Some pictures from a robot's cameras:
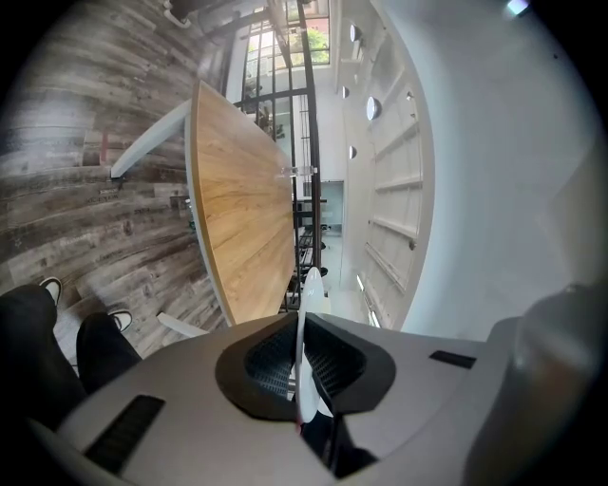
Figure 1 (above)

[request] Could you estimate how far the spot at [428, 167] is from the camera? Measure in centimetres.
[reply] ~108.2 cm.
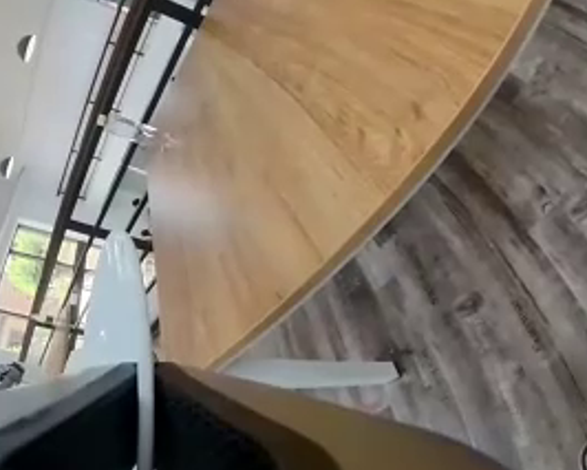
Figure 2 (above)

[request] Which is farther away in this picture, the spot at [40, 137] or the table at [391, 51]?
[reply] The spot at [40, 137].
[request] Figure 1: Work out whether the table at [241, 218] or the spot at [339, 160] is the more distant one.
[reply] The spot at [339, 160].
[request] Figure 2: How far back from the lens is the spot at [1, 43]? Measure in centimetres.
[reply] ~336.2 cm.
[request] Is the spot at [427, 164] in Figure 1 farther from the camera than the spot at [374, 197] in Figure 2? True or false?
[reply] True.
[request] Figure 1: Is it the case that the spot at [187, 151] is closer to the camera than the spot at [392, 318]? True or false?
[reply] True.
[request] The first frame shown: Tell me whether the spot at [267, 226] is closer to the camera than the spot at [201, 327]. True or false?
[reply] True.
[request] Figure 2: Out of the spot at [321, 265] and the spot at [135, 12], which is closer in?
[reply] The spot at [321, 265].
